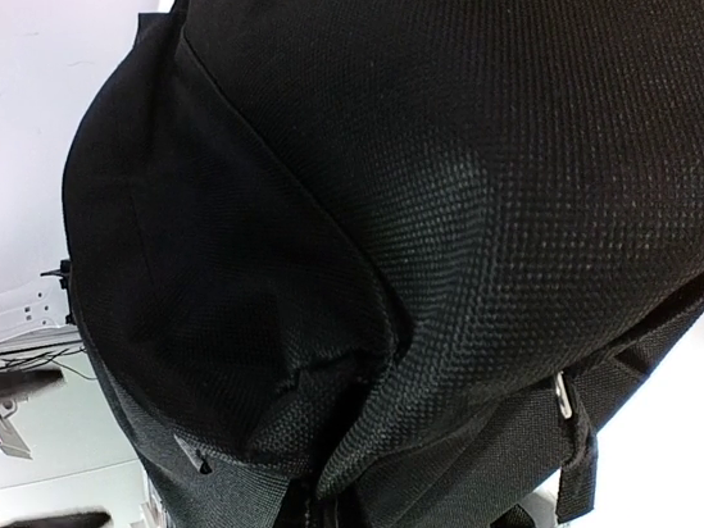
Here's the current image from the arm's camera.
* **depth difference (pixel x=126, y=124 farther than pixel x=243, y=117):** 3.0cm.
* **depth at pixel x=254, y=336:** 9.2cm.
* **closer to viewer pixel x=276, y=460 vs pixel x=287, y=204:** Pixel x=276, y=460.
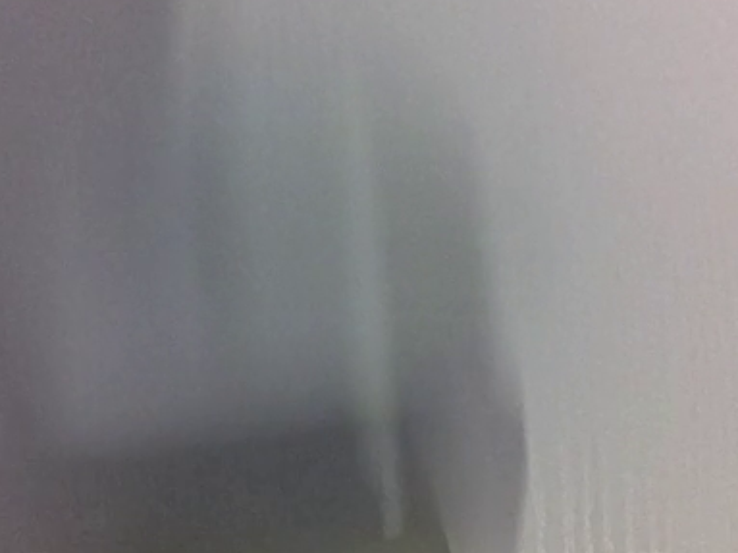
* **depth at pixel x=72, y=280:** 11.1cm.
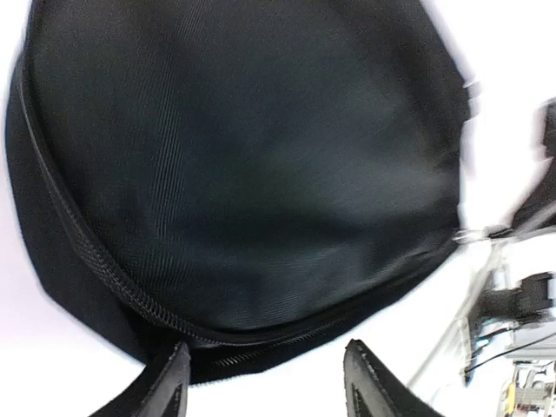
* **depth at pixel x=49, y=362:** 12.3cm.
